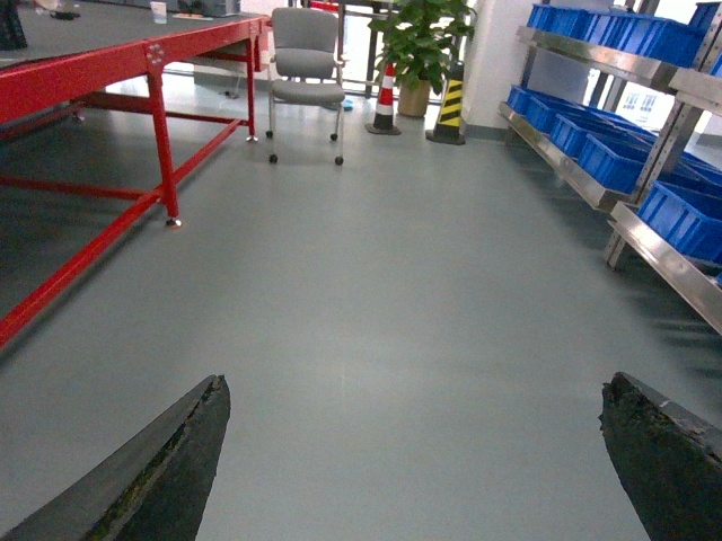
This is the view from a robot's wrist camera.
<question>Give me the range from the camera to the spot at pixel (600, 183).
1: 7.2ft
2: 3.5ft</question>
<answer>1</answer>
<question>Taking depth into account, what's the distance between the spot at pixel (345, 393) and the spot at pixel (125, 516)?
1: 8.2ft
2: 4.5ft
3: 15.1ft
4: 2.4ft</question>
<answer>2</answer>
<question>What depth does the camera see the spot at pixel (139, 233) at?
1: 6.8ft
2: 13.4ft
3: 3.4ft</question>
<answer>1</answer>
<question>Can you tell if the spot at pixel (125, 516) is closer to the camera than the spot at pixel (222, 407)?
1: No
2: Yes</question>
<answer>2</answer>
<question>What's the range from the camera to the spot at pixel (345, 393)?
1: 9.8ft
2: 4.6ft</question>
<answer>2</answer>
